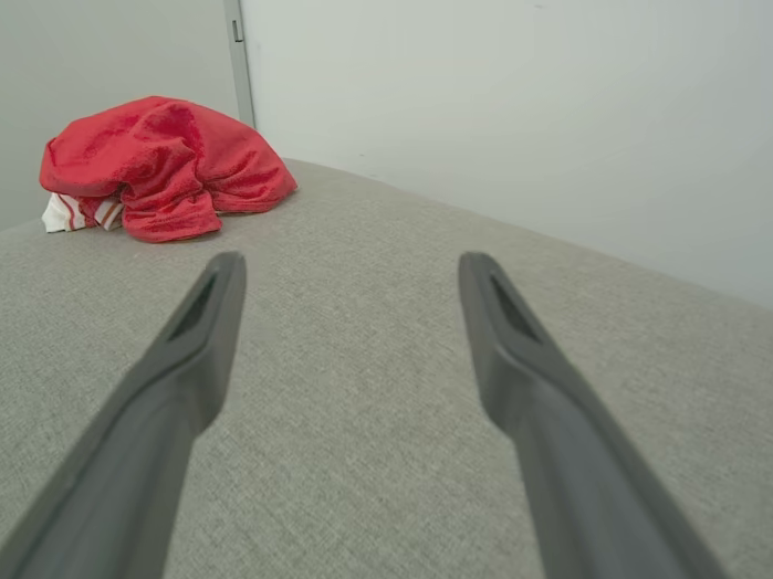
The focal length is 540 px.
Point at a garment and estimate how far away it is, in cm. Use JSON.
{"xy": [157, 164], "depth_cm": 43.1}
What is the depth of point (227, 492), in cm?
22.8
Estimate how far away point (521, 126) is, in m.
0.622
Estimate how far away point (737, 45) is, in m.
0.453
